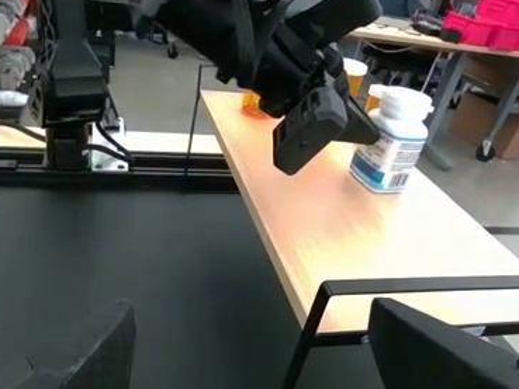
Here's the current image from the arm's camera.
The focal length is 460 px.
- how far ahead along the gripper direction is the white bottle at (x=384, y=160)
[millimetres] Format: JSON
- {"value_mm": 298}
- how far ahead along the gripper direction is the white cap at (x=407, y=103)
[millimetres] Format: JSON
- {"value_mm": 301}
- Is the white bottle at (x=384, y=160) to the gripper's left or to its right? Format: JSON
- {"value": "right"}
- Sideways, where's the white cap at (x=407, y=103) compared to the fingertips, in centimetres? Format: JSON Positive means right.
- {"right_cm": 16}
